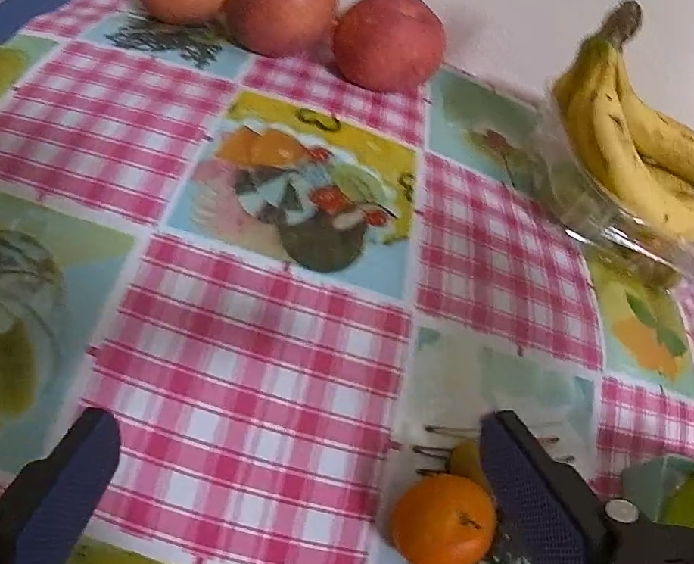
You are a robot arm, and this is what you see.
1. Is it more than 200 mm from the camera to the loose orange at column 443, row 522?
no
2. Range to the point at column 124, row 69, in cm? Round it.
24 cm
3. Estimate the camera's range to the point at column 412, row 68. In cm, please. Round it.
28 cm
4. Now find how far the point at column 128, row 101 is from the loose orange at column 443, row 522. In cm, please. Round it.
25 cm
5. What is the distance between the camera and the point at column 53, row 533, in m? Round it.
0.06 m
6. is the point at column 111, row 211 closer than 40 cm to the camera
yes
